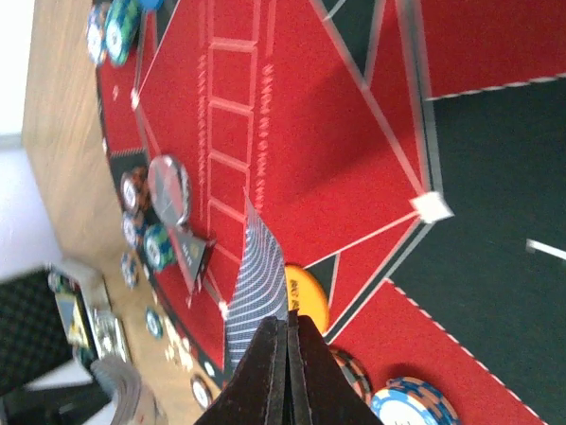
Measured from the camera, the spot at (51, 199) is 27.9 inches away.
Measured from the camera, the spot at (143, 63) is 12.5 inches away.
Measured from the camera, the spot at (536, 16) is 4.7 inches away.
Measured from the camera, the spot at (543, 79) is 4.8 inches away.
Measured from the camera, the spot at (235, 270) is 11.2 inches away.
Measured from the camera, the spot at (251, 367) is 2.6 inches away.
